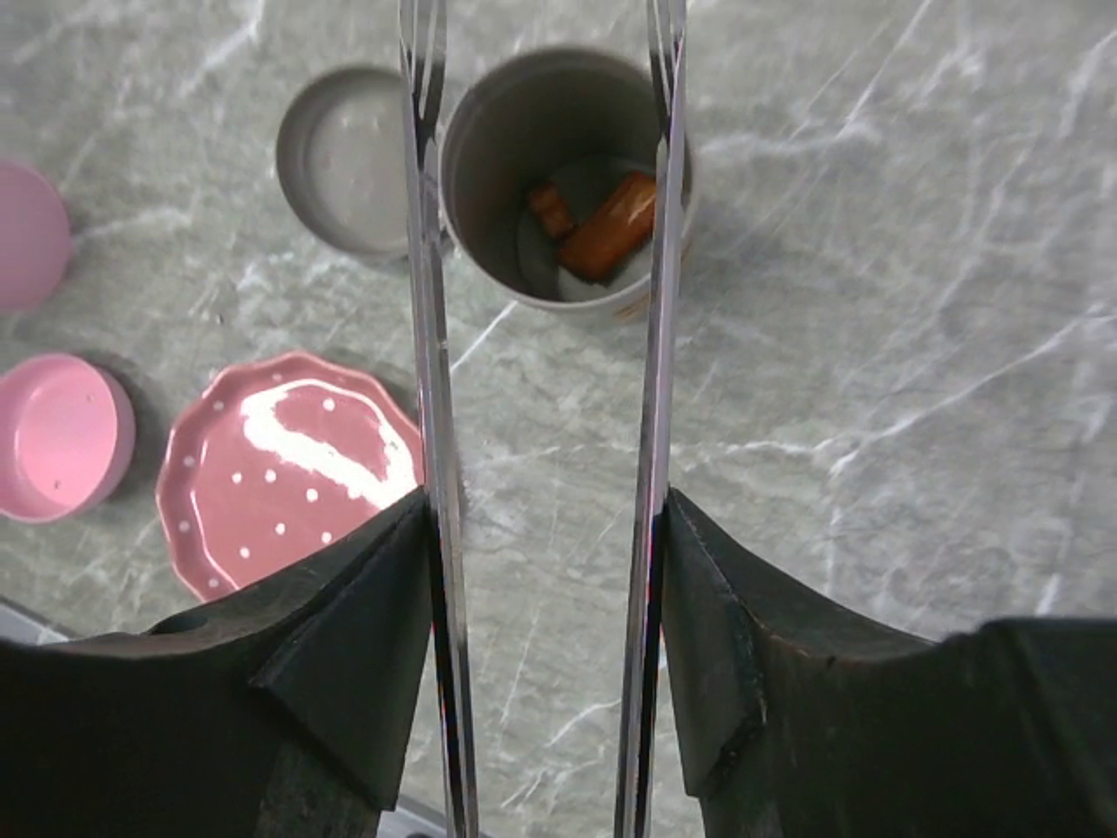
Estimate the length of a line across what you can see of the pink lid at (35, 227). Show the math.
True span: about 9.0 cm
Edges: (35, 171), (35, 306)
Span in pixels = 306 - 171 = 135 px
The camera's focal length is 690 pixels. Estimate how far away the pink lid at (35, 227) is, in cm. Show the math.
Distance from the camera = focal length * true span / span in pixels = 690 * 9.0 / 135 = 46.0 cm
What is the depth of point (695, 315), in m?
0.418
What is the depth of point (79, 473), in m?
0.465
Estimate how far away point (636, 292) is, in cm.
27.9
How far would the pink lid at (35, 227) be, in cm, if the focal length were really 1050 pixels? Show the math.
Distance from the camera = focal length * true span / span in pixels = 1050 * 9.0 / 135 = 70.0 cm
